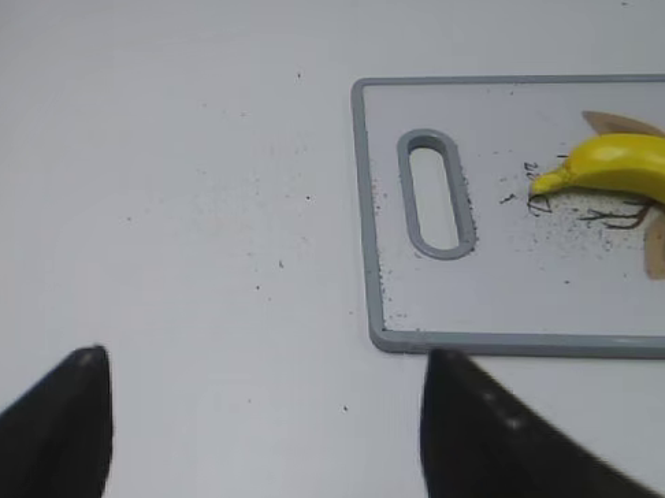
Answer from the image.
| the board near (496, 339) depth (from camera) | 14.3 inches |
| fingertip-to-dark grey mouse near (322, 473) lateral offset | Not found |
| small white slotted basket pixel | Not in frame |
